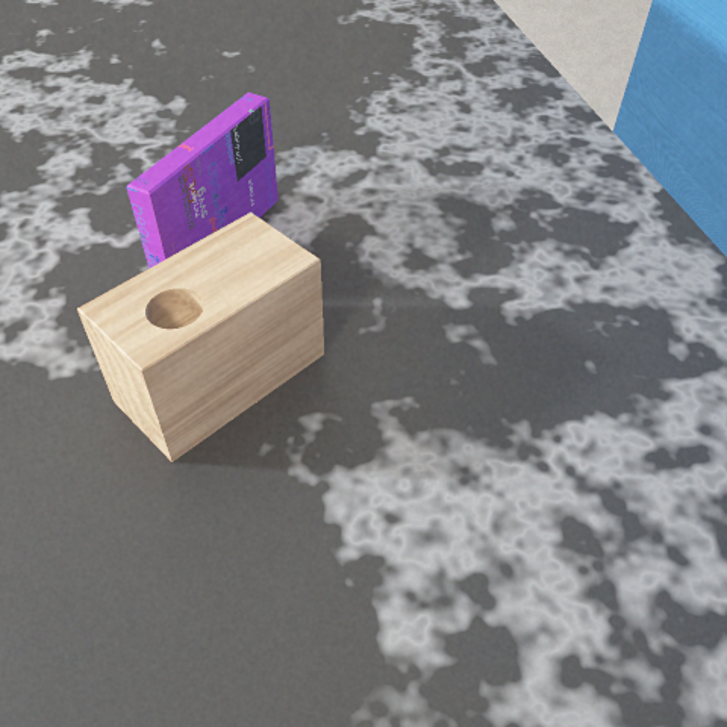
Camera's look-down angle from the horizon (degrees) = 49
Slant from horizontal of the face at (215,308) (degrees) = 0
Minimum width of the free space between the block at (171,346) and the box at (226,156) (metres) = 0.03
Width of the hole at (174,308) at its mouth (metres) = 0.02
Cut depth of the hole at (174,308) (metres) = 0.01
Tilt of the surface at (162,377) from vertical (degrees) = 0
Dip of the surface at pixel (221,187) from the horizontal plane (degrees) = 90
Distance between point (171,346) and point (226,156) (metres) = 0.11
